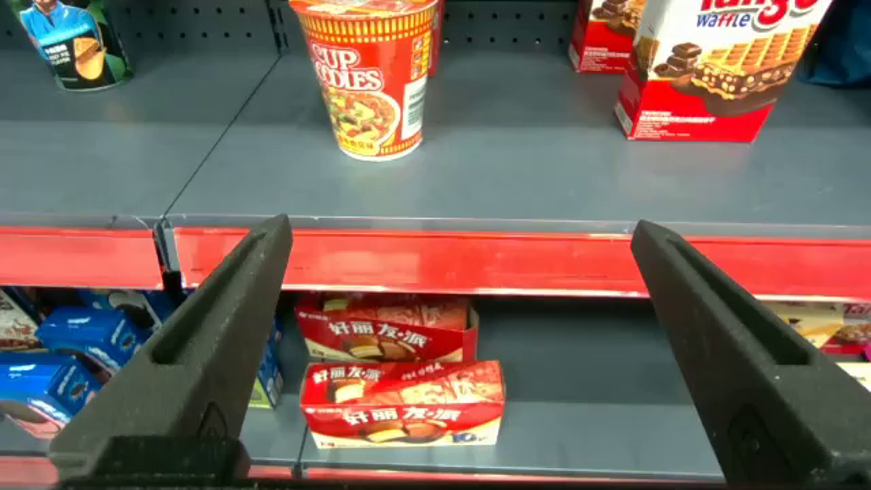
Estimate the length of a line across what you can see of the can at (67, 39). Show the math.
True span ≈ 6.5 cm
Opposite edges: (39, 52), (107, 23)
Apparent span = √((107 - 39)² + (52 - 23)²) = 74 px
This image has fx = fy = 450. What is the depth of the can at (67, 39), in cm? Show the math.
Distance = focal length × true span / apparent span = 450 × 6.5 / 74 = 39.5 cm
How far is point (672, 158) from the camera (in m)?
0.331
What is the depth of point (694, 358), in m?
0.095
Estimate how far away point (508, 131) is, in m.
0.365
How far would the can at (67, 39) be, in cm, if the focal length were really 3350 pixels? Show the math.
Distance = focal length × true span / apparent span = 3350 × 6.5 / 74 = 294.3 cm
